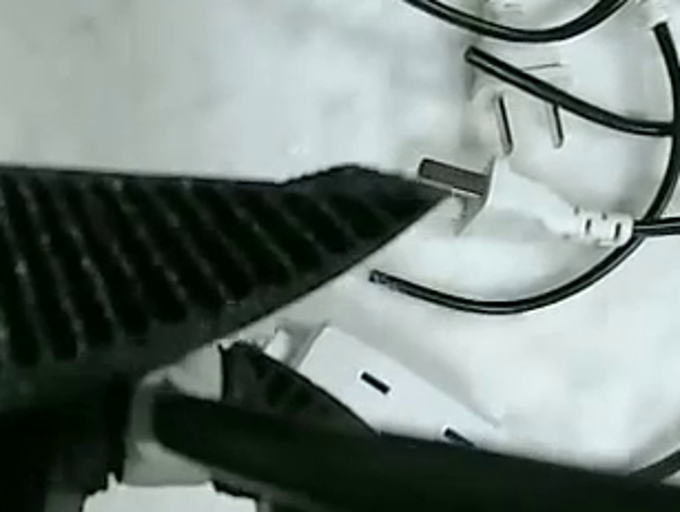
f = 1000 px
Out of the loose plug at (501, 202) and pixel (224, 216), which one is the farther away?
loose plug at (501, 202)
Out of pixel (131, 198) and pixel (678, 32), which one is the farther away?
pixel (678, 32)
Out of pixel (490, 256) and pixel (89, 371), which one is the farther away?
pixel (490, 256)
Out of pixel (266, 298) and pixel (665, 116), which one is the farther away?
pixel (665, 116)
If you stretched a string from pixel (224, 216) straight to the loose plug at (501, 202), how long would it be in centimetres?
16.0
How far do you reckon pixel (131, 198) is from pixel (89, 371) in centimetres?
1.5
Quick check: how far is pixel (266, 298) from pixel (665, 116) in centimetres?
20.6
